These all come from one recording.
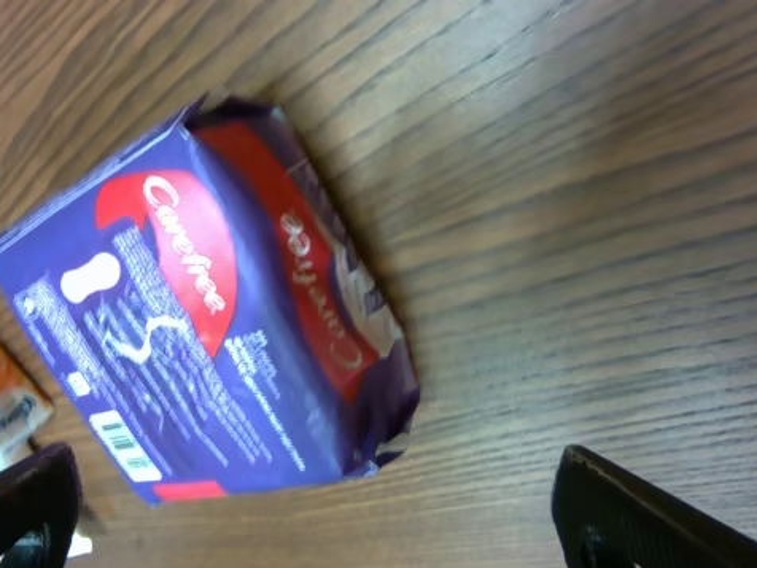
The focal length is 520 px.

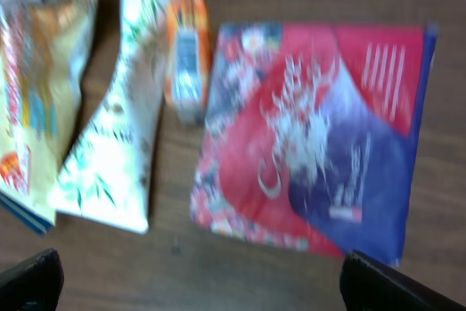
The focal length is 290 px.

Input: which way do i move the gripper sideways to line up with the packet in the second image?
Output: Left
